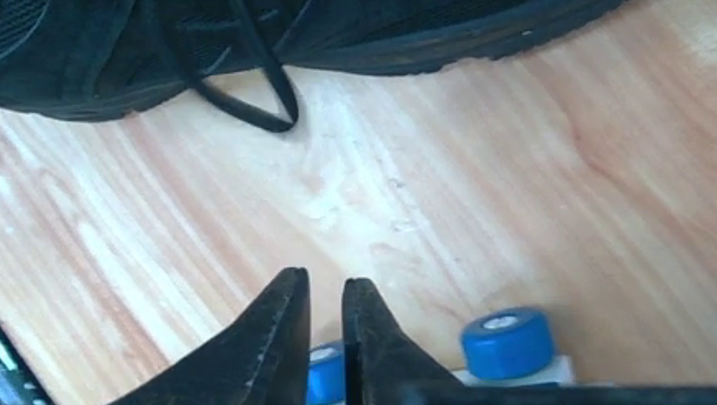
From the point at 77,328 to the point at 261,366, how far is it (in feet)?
0.77

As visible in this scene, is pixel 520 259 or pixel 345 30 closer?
pixel 345 30

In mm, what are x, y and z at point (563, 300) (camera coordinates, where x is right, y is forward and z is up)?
(63, 218, -30)

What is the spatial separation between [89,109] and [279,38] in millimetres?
79

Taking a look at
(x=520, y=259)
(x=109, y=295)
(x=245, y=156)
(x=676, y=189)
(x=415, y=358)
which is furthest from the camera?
(x=109, y=295)

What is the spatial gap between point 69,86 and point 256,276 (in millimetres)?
102

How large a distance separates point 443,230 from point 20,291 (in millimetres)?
197

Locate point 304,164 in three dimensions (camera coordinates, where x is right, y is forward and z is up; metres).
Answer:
(-0.019, 0.243, 0.013)

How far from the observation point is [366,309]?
11.8cm

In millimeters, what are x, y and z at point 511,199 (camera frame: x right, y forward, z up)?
(47, 218, 1)

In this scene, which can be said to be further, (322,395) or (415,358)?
(322,395)

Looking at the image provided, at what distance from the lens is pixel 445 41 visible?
7.39 inches

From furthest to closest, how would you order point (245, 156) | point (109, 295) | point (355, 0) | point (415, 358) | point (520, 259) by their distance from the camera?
1. point (109, 295)
2. point (245, 156)
3. point (520, 259)
4. point (355, 0)
5. point (415, 358)

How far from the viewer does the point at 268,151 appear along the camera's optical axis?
0.813 feet

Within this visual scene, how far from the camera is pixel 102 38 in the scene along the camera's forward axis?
0.553ft

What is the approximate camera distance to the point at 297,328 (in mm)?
135

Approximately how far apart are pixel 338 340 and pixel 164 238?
0.08m

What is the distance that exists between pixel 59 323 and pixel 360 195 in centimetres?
15.6

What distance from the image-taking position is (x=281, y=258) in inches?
9.99

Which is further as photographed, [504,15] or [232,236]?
[232,236]

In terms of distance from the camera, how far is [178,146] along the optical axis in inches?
10.31

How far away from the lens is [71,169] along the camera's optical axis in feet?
0.93

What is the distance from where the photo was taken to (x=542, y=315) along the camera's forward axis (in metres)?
0.21
